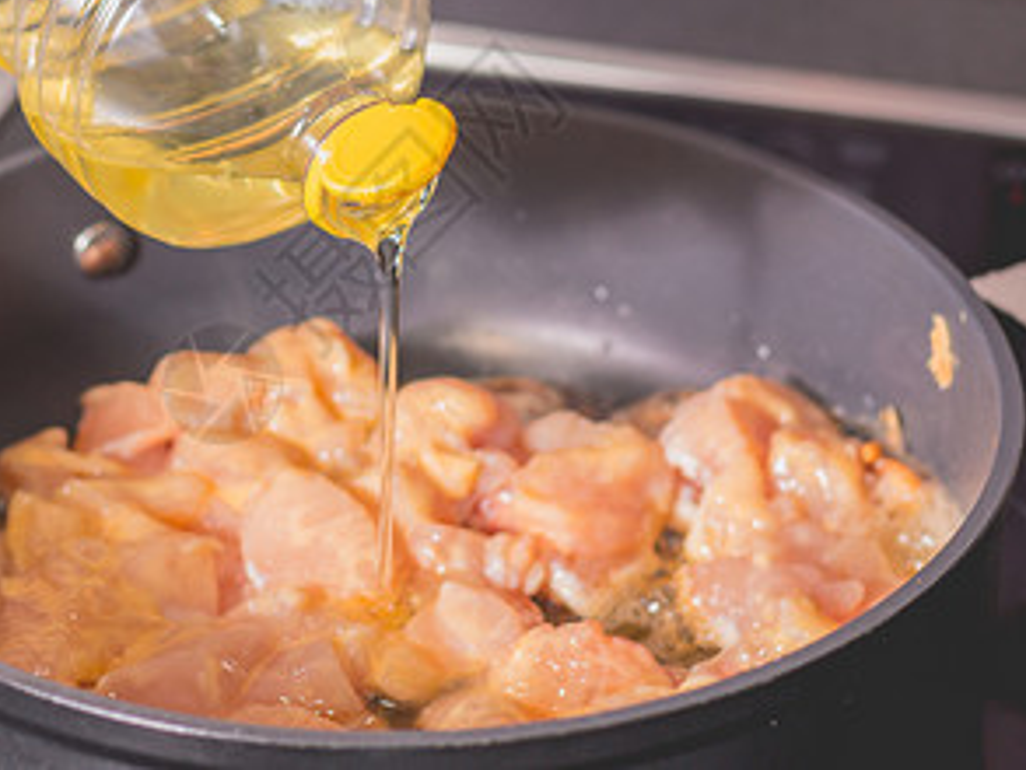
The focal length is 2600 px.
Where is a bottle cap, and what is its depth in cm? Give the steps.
Pixel: (379, 169)
Opposite edges: (316, 225), (442, 106)
Apparent size = √((442 − 316)² + (225 − 106)²) = 173 px
Physical size ≈ 3.5 cm
Distance from the camera = focal length × physical size ÷ apparent size = 2600 × 3.5 ÷ 173 = 52.6 cm
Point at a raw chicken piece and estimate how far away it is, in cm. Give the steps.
Pixel: (243, 673)
Opposite edges: (103, 677), (355, 687)
Apparent size = √((355 − 103)² + (687 − 677)²) = 252 px
Physical size ≈ 5.3 cm
Distance from the camera = focal length × physical size ÷ apparent size = 2600 × 5.3 ÷ 252 = 54.7 cm
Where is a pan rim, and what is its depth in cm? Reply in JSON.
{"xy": [292, 740], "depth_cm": 44.8}
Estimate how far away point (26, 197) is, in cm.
63.6
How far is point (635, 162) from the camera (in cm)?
65.8
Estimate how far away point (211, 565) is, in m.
0.587
